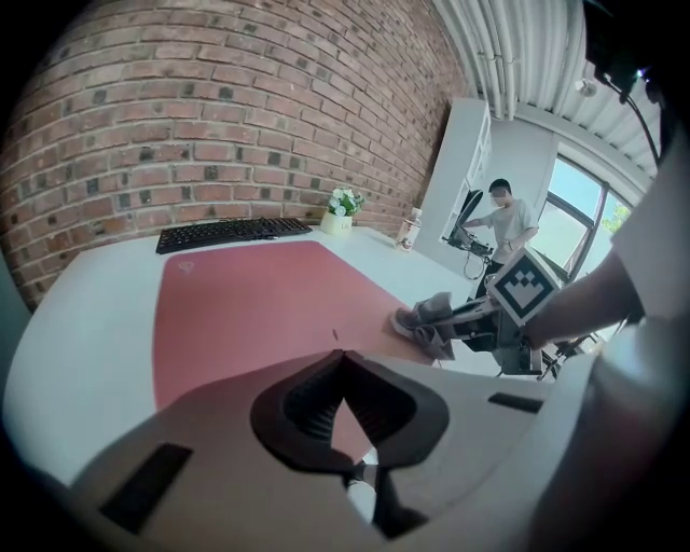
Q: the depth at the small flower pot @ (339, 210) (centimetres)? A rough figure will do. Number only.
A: 53
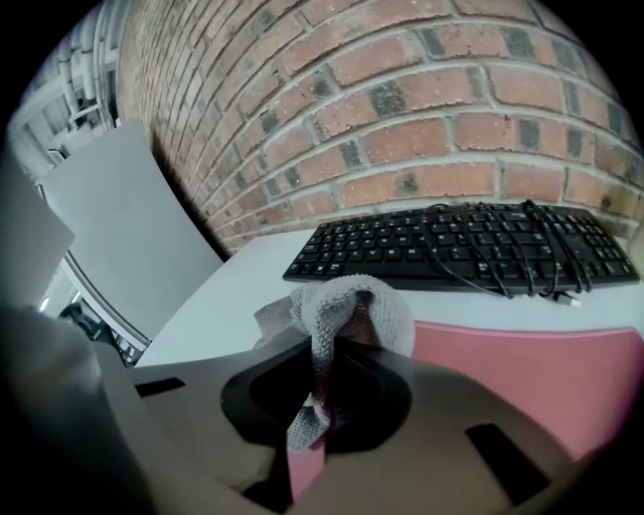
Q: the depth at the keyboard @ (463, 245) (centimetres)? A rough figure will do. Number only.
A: 10
